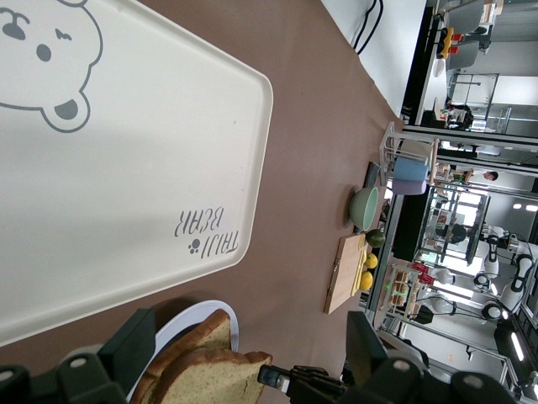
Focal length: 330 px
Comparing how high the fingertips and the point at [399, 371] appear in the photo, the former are higher.
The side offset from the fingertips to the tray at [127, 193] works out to 0.124 m to the left.
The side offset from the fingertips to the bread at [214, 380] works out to 0.060 m to the left.
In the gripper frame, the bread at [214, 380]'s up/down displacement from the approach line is 0.173 m down.
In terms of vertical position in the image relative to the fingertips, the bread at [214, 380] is further down.
